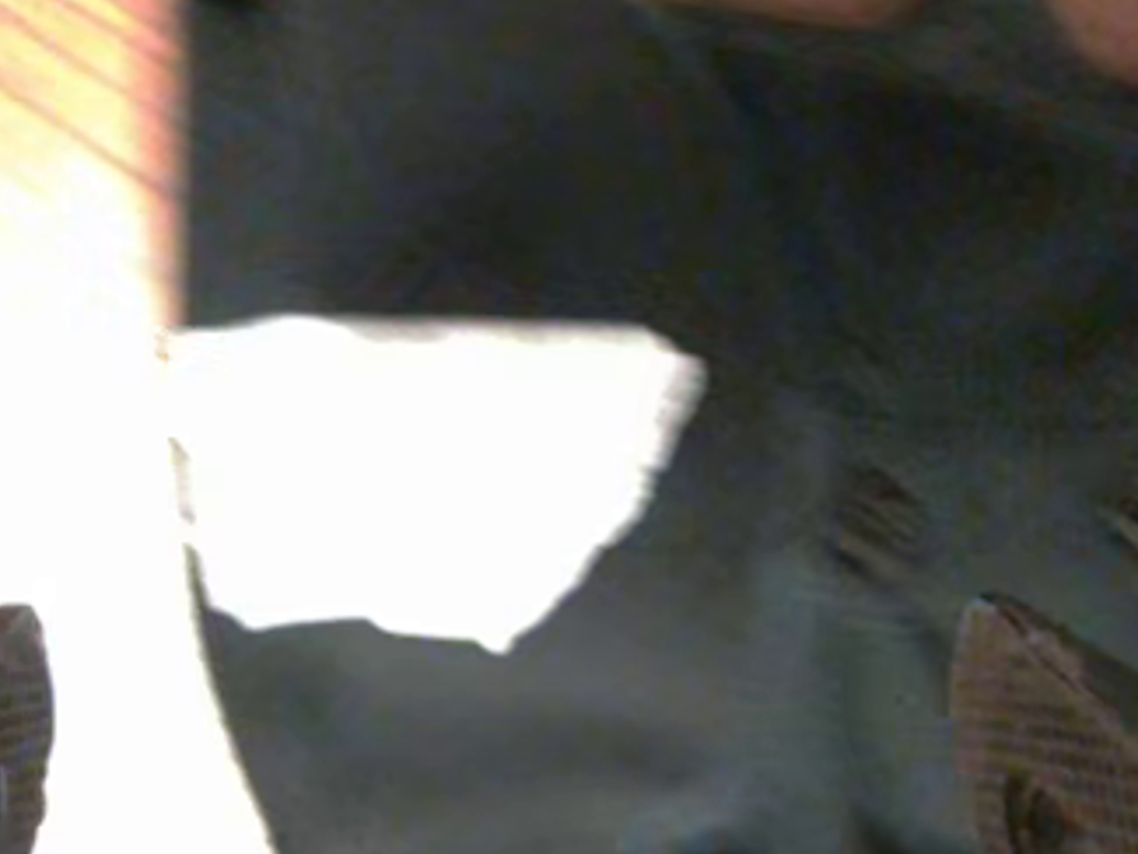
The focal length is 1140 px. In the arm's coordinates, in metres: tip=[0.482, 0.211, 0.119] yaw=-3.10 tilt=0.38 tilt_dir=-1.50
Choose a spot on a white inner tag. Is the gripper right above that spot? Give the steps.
White inner tag: at (421, 460)
Spot straight below the gripper: (502, 422)
Offset right in the picture ≈ -0.012 m
Offset up in the picture ≈ 0.001 m
Picture right, in the arm's axes = (cos(yaw), sin(yaw)) = (cos(-3.10), sin(-3.10)) = (-0.999, -0.042)
Picture up, in the arm's axes = (-sin(yaw), cos(yaw)) = (0.042, -0.999)
Move = offset right · picture right + offset up · picture up = -0.012 · (-0.999, -0.042) + 0.001 · (0.042, -0.999) = (0.012, 0.000) m
Target = tip + move = (0.482, 0.211) + (0.012, 0.000) = (0.494, 0.211) m
Length of the move = √(0.012² + 0.000²) = 0.012 m
Lined up (within 0.02 m)? 0.012 < 0.02, so yes
